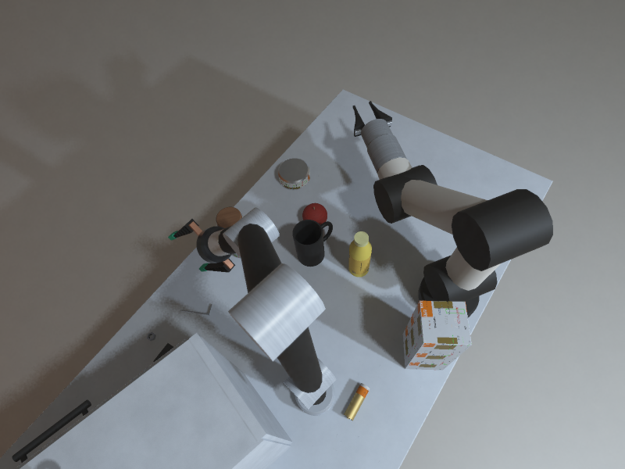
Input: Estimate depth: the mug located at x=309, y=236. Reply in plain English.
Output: Its depth is about 961 mm.
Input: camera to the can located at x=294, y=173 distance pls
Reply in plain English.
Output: 1055 mm from the camera.
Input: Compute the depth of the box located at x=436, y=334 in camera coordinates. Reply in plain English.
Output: The box located at x=436, y=334 sits about 652 mm away.
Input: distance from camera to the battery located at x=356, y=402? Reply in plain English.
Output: Looks like 788 mm.
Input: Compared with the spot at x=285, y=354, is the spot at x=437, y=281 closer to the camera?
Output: no
